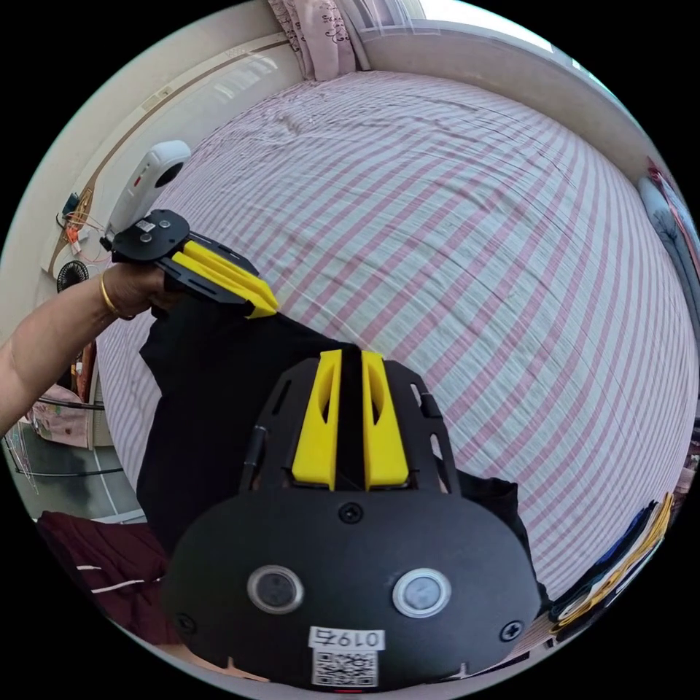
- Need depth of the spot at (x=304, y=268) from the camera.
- 9.1 in
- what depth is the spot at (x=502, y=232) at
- 6.7 in
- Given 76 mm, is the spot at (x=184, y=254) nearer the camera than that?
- no
